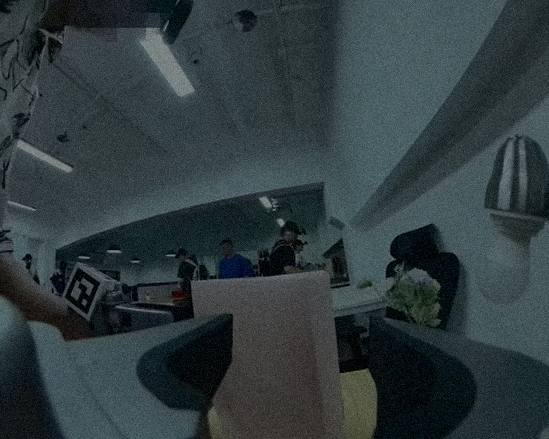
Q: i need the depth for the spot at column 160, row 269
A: 230.5 inches.
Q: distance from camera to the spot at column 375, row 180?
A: 41.1 inches.
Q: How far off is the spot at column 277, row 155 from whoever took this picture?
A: 98.7 inches.
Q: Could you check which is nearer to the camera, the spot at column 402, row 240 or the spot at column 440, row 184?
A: The spot at column 440, row 184.
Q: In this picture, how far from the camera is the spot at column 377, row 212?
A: 56.2 inches.
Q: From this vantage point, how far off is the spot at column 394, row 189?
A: 40.7 inches.
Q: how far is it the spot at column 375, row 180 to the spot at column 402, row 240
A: 17.2 inches.
